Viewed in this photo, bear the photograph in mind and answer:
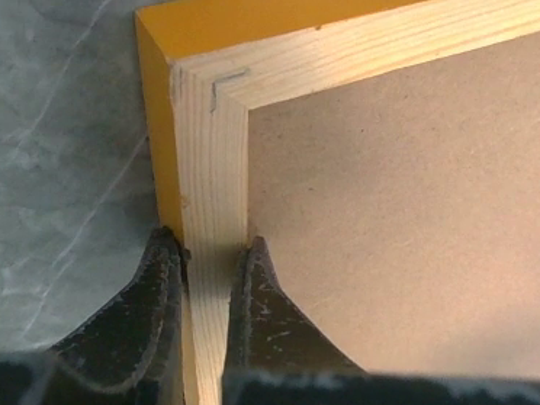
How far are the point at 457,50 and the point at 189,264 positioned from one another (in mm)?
69

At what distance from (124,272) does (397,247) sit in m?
0.078

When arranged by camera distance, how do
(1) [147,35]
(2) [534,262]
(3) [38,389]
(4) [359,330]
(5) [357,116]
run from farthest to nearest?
(2) [534,262]
(4) [359,330]
(5) [357,116]
(1) [147,35]
(3) [38,389]

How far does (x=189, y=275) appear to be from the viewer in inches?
4.44

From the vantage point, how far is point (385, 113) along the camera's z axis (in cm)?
14.2

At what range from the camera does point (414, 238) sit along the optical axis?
0.602 feet

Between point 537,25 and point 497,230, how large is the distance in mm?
83

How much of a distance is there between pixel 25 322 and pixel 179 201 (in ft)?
0.190

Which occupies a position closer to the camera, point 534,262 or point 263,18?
point 263,18

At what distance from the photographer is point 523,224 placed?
206mm

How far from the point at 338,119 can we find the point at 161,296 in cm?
5.8

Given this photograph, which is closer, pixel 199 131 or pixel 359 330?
pixel 199 131

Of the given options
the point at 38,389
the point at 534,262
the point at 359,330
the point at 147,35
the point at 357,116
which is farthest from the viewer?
the point at 534,262

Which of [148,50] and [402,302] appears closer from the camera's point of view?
[148,50]

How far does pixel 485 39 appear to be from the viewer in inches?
5.08

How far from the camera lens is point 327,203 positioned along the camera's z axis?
15.5cm

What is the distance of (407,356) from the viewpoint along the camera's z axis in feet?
0.776

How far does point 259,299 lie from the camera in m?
0.101

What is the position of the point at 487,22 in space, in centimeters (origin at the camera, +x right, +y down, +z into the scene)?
(4.4, -3.6, 12.6)

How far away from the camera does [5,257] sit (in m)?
0.135

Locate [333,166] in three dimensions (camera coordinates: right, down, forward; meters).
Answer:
(0.015, -0.009, 0.146)

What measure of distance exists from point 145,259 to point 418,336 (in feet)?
0.453

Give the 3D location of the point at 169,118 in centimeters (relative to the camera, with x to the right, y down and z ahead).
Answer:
(-1.8, -1.5, 11.0)
